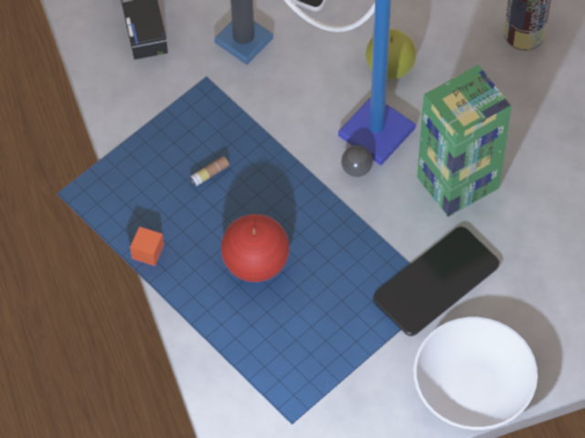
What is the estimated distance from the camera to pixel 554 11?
279.8cm

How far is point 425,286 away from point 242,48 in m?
0.406

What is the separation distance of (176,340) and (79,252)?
1.129 meters

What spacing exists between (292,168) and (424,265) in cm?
21.5

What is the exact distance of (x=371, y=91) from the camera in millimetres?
2622

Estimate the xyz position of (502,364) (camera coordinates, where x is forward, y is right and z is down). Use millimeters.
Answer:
(2552, 248, 172)

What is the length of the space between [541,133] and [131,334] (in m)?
1.110

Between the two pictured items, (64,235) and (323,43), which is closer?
(323,43)

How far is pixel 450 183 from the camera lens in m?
2.584

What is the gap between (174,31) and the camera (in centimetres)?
279.0

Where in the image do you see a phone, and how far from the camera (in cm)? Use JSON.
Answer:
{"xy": [436, 281], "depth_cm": 260.3}

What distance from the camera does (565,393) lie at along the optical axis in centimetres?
254.1

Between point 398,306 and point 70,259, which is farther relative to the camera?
point 70,259

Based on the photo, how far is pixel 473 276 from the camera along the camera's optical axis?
8.548 feet

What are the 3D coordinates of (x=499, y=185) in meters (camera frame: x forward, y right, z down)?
(2.667, 0.256, -0.041)

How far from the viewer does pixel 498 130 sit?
8.313 ft

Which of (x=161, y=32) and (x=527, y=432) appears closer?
(x=161, y=32)

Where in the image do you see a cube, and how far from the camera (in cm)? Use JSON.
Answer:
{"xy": [147, 245], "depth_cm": 260.6}

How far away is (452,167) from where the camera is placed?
2.549m
